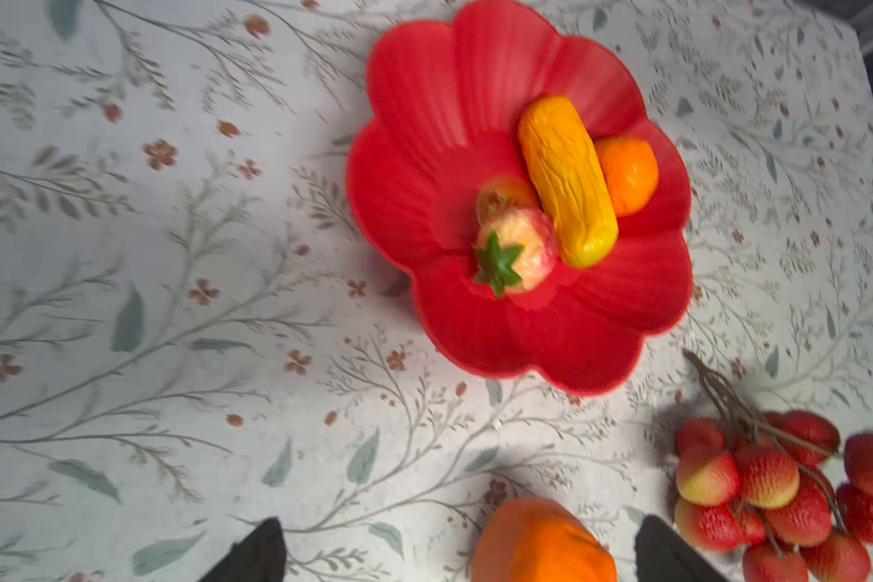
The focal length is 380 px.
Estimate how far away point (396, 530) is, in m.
0.226
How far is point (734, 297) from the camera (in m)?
0.364
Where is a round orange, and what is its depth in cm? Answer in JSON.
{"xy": [544, 577], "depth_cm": 18.4}
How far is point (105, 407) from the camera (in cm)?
19.0
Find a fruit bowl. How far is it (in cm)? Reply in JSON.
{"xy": [457, 77], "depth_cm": 26.6}
